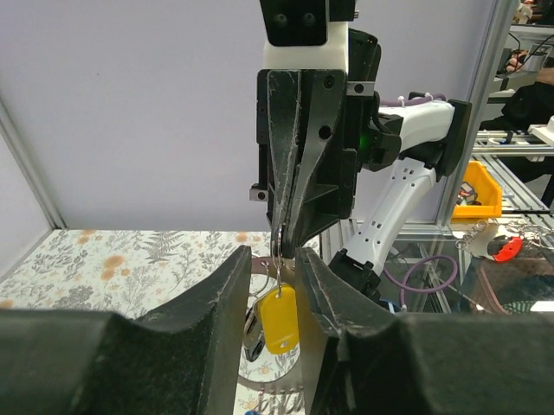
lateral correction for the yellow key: right 0.003 m
